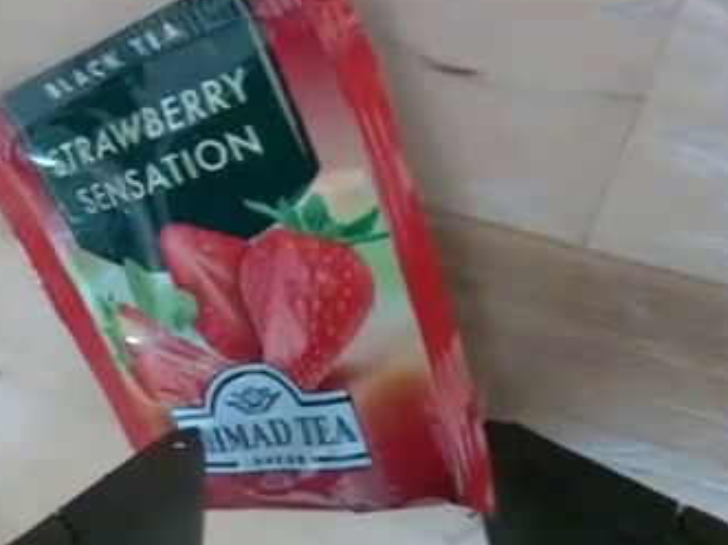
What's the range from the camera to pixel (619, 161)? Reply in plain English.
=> In this image, the depth of pixel (619, 161) is roughly 0.091 m.
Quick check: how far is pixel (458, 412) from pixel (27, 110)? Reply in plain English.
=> Going straight from pixel (458, 412) to pixel (27, 110) covers 0.078 m.
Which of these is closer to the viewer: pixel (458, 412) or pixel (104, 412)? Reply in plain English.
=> Between pixel (458, 412) and pixel (104, 412), the one more in the foreground is pixel (458, 412).
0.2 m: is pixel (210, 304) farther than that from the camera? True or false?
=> false
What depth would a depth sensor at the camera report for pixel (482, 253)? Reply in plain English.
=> The depth at pixel (482, 253) is 0.100 m.
